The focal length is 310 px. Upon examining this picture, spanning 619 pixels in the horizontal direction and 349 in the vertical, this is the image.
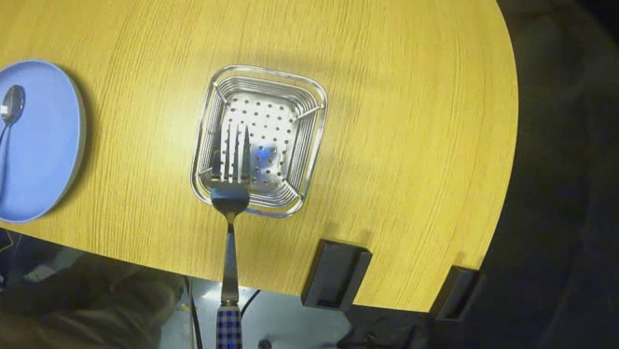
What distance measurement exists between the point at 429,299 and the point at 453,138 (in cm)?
21.3

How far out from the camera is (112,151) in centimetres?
26.2

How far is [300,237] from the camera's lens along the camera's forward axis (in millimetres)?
295

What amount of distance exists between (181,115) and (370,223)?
0.729ft

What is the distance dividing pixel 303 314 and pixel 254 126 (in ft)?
3.485

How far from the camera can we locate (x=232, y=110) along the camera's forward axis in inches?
10.75

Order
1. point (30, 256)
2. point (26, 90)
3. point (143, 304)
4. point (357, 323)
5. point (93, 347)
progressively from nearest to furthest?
1. point (26, 90)
2. point (93, 347)
3. point (143, 304)
4. point (30, 256)
5. point (357, 323)

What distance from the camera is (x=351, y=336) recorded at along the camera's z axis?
111.8 centimetres

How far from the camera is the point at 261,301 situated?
106.7 centimetres

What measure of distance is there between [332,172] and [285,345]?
3.716 ft

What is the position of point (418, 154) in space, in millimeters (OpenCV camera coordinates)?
(115, -29, 311)

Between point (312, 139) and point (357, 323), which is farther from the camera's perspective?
point (357, 323)

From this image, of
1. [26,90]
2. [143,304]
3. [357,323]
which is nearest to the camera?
[26,90]

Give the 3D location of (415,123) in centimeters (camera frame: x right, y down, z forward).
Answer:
(11.3, -6.5, 30.9)

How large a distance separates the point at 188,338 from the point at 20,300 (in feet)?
2.887

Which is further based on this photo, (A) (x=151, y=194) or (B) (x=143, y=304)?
(B) (x=143, y=304)

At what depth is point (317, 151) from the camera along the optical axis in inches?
11.57

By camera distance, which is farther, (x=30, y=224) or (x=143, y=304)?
(x=143, y=304)

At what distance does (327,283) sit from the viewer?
287mm

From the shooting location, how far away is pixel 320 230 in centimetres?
29.7

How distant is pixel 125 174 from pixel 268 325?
1061 mm

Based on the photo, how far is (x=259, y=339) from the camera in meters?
1.066

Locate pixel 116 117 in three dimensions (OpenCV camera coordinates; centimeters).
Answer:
(-18.7, -7.8, 26.2)
